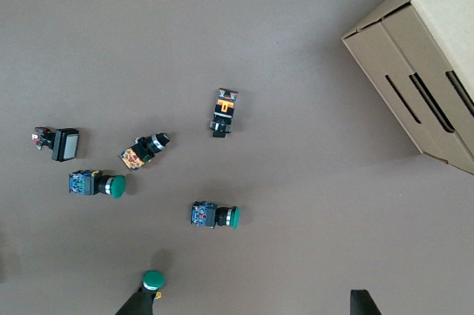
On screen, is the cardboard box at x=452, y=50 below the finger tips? No.
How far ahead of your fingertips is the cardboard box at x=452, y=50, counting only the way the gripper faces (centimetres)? 15.2cm.
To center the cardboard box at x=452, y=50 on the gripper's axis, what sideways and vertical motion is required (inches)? 6.8in to the right; 6.0in up.
